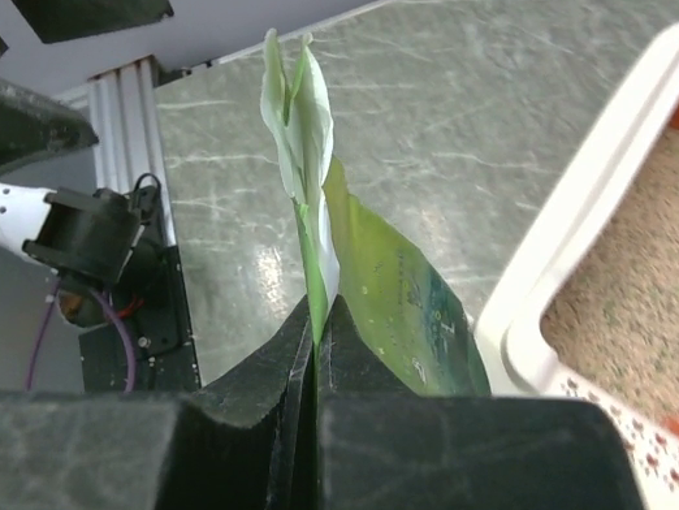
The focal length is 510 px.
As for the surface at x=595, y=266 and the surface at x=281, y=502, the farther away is the surface at x=595, y=266.
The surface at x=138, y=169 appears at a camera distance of 62.4cm.
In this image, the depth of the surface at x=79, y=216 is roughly 43.9cm.
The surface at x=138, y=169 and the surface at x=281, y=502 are 62.6cm apart.
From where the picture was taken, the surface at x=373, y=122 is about 58.5cm away.
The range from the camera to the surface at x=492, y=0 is 60.9cm.
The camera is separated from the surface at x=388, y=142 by 57.4cm.
